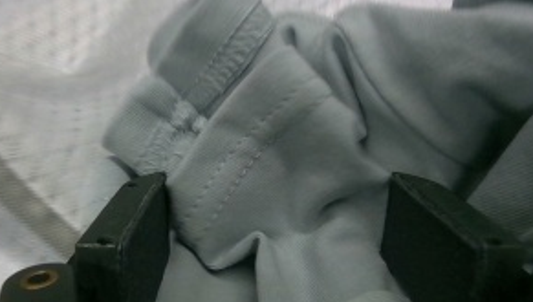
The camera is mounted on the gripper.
Less than 50 millimetres between the lens and the grey garment at x=295, y=139? no
Point x=37, y=112 is how far from the camera? Use a full sentence. The camera is separated from point x=37, y=112 by 146 millimetres.
Depth of point x=226, y=231 from the viewer? Use a full sentence. In camera coordinates, point x=226, y=231 has a depth of 93 millimetres.
How far off is point x=28, y=55 from whoever took this picture? Use a full sentence. The distance from the camera to point x=28, y=55 is 161 millimetres.
